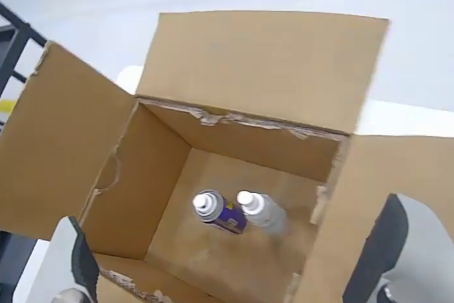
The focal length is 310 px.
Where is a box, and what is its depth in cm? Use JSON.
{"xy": [240, 101], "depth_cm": 35.5}
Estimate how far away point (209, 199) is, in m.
0.40
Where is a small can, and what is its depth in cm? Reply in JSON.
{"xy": [212, 207], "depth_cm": 39.6}
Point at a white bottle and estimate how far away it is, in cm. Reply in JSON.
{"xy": [260, 209], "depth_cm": 38.2}
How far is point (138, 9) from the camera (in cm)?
175.5
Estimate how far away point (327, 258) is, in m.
0.27
